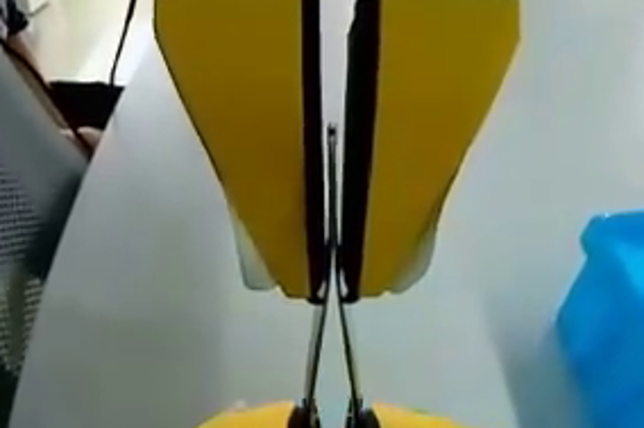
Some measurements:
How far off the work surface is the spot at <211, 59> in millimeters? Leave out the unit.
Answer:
134
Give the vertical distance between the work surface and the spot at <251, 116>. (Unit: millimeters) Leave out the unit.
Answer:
127
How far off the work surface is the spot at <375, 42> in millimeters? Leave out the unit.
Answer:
135
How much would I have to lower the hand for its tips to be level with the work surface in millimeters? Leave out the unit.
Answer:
31
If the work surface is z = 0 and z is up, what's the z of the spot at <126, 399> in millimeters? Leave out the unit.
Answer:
0
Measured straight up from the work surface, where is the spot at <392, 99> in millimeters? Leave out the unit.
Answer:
128
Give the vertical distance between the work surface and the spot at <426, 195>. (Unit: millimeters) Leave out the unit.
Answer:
116
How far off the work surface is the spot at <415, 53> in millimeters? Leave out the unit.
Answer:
134
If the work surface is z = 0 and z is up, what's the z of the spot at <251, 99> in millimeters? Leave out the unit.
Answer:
129
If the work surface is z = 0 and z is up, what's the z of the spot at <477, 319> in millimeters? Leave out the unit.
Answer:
0
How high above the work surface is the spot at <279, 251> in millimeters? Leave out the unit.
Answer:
109
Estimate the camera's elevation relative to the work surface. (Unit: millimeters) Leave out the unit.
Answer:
161
